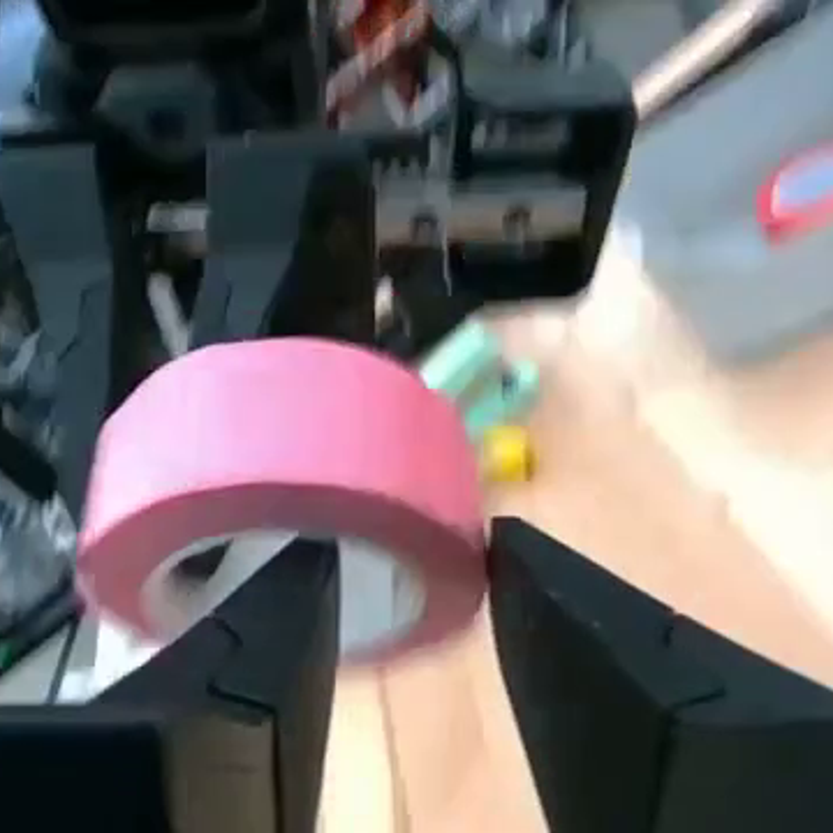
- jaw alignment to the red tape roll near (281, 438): Left by 18 mm, up by 21 mm
